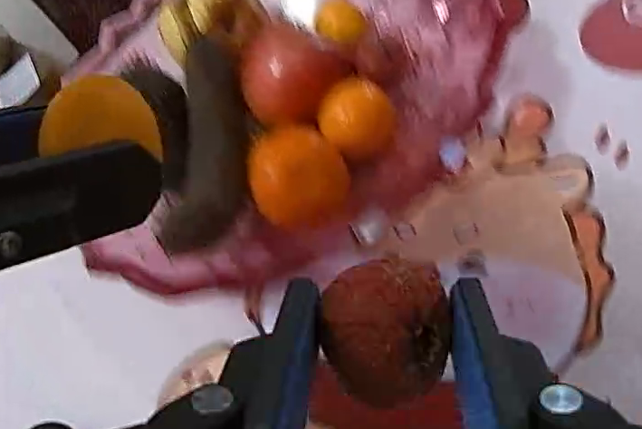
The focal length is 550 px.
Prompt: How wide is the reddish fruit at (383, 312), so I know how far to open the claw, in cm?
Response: About 2.7 centimeters across.

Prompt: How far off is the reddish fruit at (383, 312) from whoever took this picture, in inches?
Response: About 4.1 inches from the camera.

